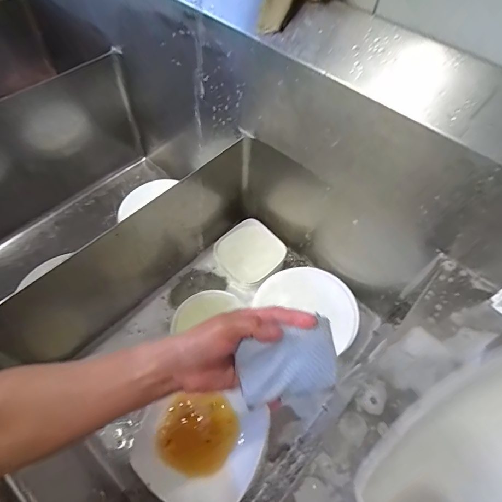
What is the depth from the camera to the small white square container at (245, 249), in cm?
85.1
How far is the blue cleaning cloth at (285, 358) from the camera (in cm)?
33.6
